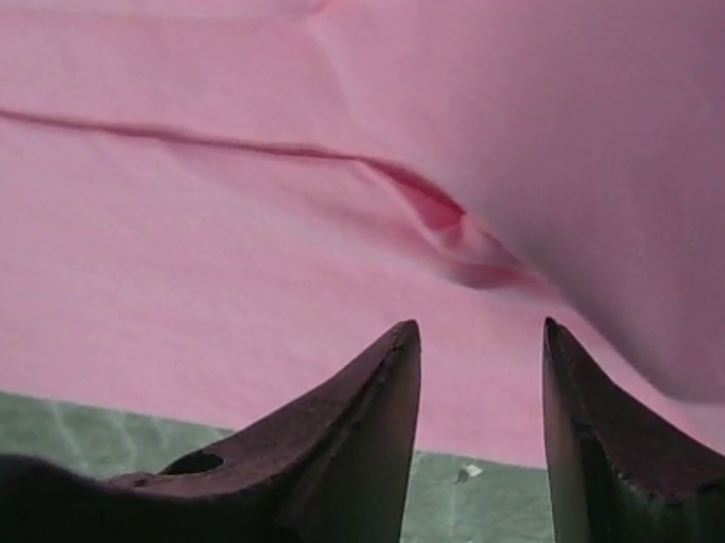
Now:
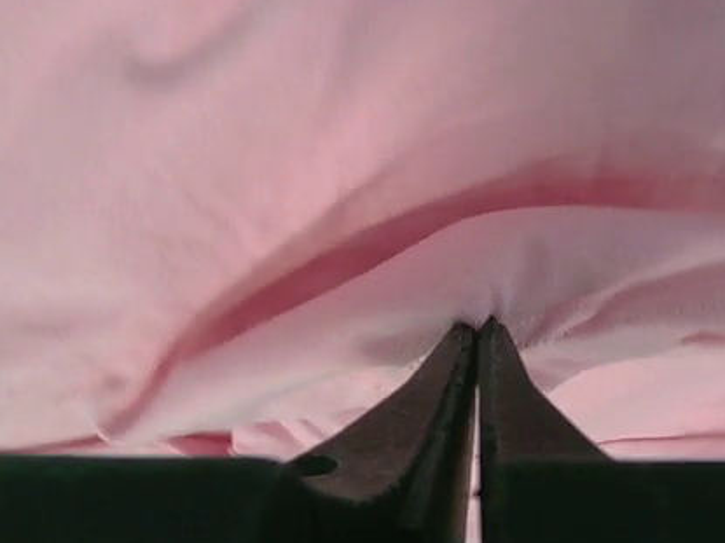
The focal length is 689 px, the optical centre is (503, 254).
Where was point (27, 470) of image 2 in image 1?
on the gripper
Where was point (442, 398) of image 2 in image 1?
on the gripper
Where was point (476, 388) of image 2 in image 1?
on the gripper
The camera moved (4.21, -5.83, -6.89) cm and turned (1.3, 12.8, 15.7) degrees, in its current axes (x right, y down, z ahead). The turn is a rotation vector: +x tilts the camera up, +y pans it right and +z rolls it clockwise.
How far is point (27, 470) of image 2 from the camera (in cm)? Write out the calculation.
In image 1: it moves with the camera, so can't triangulate
Estimated depth ≈ 3.4 cm
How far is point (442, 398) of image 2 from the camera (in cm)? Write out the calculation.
In image 1: it moves with the camera, so can't triangulate
Estimated depth ≈ 10.0 cm
